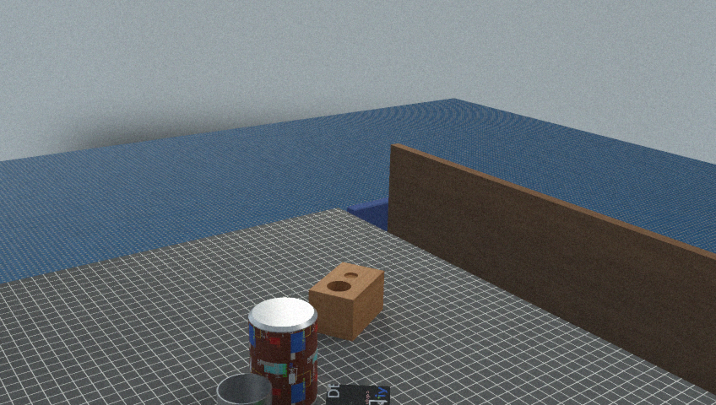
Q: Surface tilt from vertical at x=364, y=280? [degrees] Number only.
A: 90
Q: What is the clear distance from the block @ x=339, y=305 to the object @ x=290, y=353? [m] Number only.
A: 0.11
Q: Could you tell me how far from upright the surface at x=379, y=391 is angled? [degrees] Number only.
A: 61
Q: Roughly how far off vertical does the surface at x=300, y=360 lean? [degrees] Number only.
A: 0
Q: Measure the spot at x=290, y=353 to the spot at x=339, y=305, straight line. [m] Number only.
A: 0.18
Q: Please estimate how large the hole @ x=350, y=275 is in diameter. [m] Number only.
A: 0.02
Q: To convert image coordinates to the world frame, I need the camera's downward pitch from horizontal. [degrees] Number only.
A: 19
